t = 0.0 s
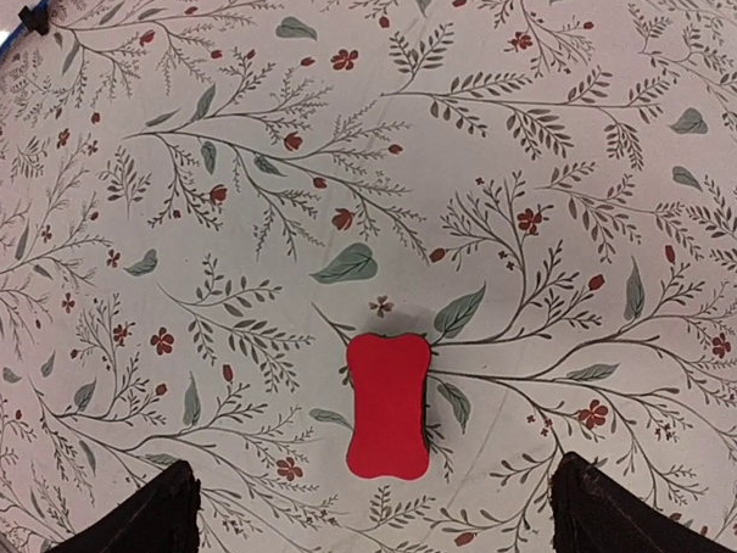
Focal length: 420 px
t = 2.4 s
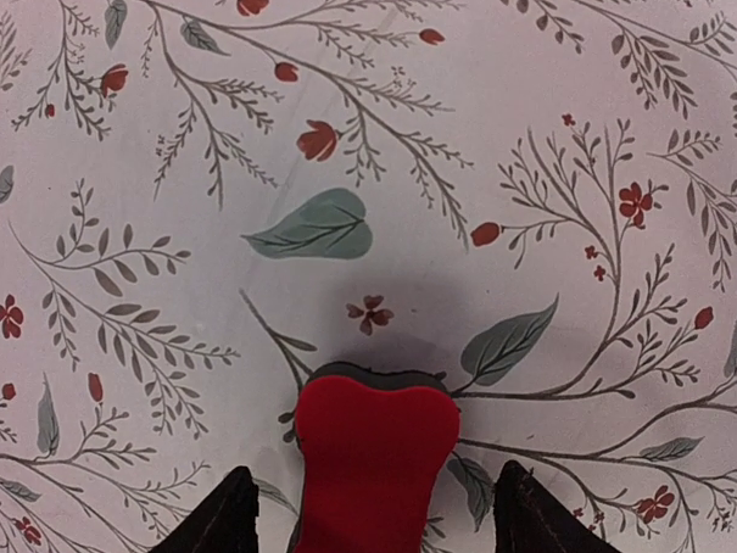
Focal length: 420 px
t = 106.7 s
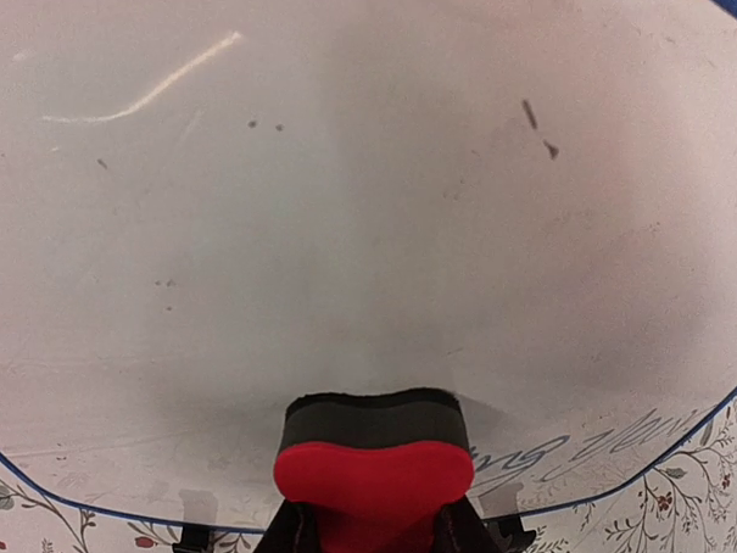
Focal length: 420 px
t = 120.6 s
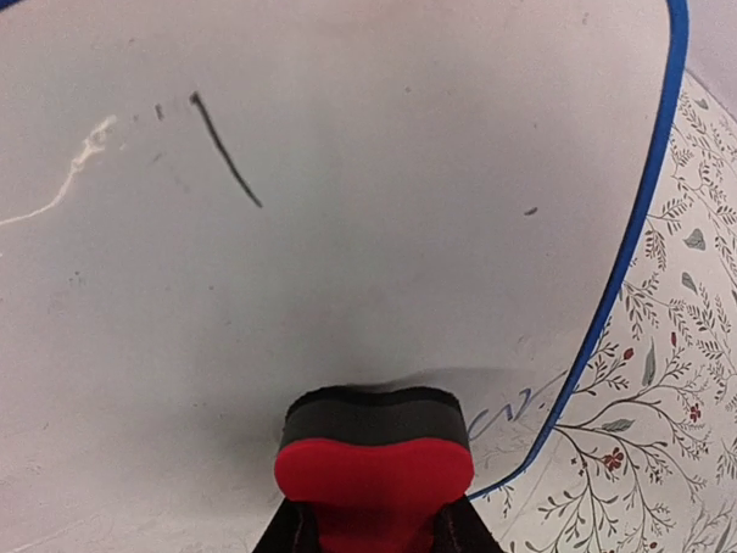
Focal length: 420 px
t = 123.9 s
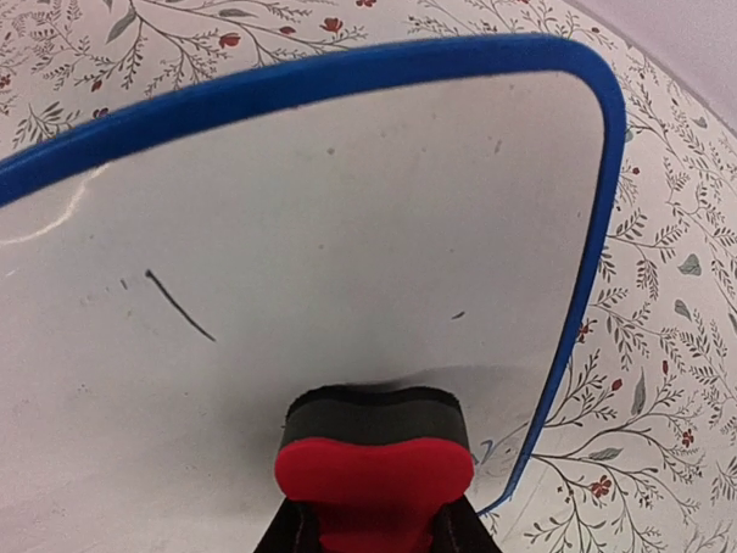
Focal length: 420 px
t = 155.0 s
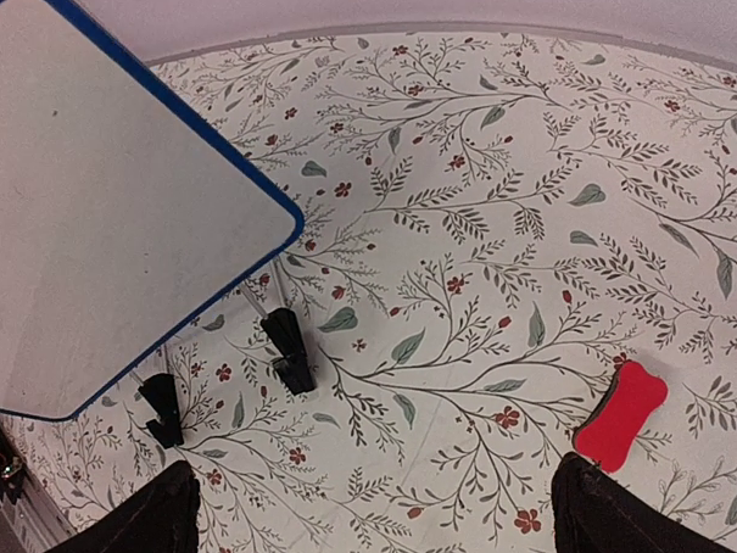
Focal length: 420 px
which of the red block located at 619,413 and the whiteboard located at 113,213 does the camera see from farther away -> the red block
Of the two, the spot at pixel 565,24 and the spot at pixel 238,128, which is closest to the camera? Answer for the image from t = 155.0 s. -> the spot at pixel 565,24
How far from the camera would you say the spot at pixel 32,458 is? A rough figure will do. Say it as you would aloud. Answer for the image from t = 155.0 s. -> forty-two centimetres
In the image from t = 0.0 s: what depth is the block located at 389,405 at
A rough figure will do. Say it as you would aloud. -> eighteen centimetres
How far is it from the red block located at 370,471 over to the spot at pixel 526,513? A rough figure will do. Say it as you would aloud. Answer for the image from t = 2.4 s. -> four centimetres
